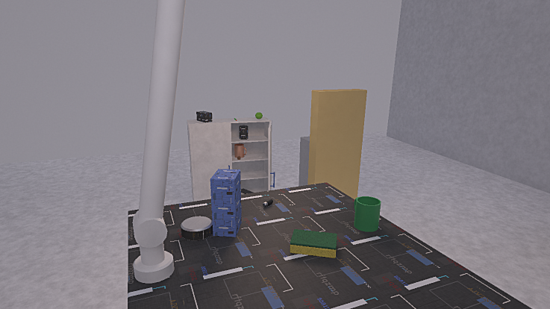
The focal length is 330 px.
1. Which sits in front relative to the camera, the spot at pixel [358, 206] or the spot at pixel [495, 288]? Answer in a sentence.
The spot at pixel [495, 288] is in front.
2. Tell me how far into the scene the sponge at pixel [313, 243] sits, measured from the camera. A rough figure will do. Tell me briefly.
804 millimetres.
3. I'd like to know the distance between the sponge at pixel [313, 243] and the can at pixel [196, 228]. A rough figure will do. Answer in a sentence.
That's roughly 305 millimetres.
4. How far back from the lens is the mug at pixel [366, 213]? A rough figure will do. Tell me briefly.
913 millimetres.
